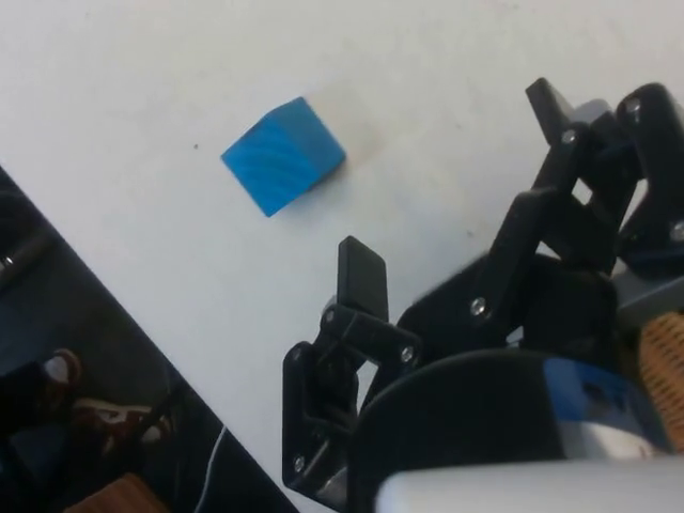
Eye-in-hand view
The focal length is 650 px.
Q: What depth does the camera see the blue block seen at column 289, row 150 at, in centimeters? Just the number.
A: 38.9
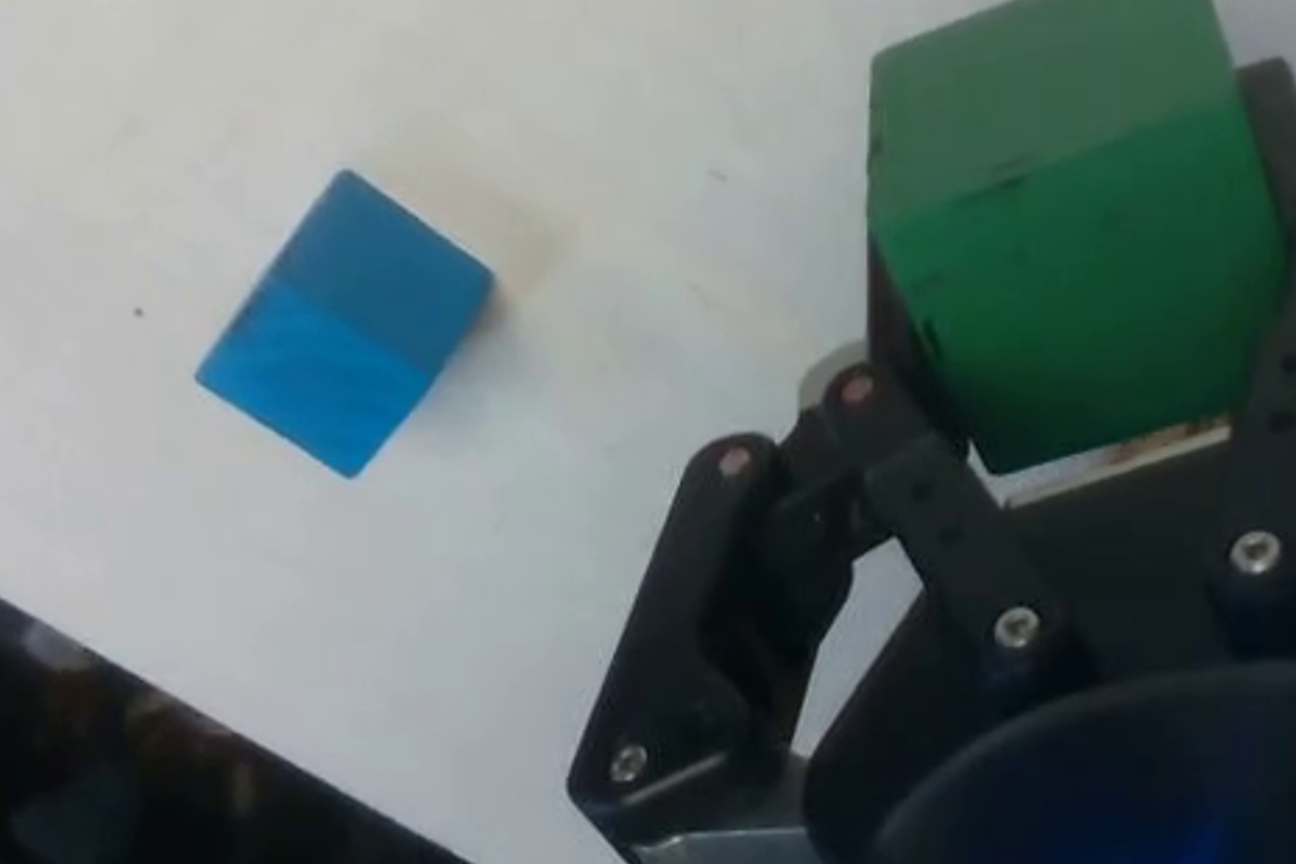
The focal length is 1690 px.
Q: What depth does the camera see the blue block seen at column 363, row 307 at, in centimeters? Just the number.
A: 43.5
